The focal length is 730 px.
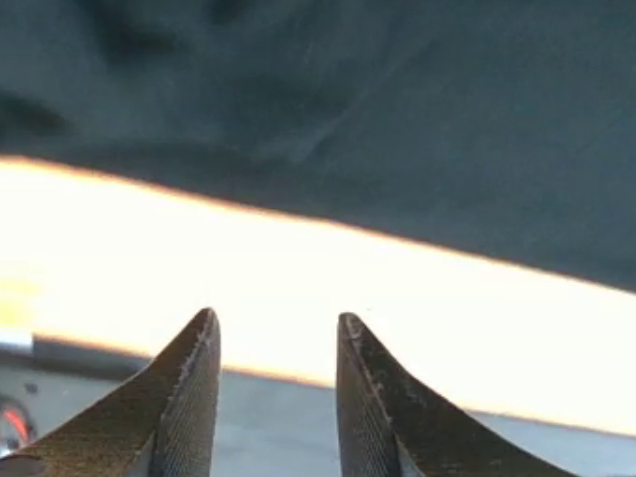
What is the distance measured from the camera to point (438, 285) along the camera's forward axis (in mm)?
292

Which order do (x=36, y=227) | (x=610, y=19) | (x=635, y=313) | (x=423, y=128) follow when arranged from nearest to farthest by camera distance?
1. (x=610, y=19)
2. (x=423, y=128)
3. (x=36, y=227)
4. (x=635, y=313)

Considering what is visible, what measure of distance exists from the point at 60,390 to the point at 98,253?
0.095m

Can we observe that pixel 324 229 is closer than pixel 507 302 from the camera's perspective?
Yes

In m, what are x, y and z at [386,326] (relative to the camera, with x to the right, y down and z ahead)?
(0.029, 0.037, 0.314)

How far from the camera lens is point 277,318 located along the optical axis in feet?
1.009

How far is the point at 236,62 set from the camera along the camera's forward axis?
18.6cm

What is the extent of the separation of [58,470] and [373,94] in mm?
161

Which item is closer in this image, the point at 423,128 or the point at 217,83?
the point at 217,83

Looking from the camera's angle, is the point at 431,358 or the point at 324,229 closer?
the point at 324,229

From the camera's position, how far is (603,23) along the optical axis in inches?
7.46

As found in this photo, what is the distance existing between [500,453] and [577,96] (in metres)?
0.158

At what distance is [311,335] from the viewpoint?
1.042 feet

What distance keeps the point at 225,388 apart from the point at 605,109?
21.0 centimetres

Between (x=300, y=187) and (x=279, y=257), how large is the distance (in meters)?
0.039

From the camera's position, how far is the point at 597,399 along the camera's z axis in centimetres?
36.9

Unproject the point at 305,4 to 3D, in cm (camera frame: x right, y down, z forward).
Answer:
(-0.3, -5.4, 16.9)

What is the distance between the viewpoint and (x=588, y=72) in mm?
208

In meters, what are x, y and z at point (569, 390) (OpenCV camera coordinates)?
(0.122, 0.074, 0.360)

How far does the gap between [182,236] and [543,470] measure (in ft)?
0.662

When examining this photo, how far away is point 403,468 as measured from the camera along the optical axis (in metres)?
0.079

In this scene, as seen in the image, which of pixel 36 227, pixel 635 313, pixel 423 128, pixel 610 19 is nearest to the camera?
pixel 610 19

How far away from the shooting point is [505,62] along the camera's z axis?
0.206 metres
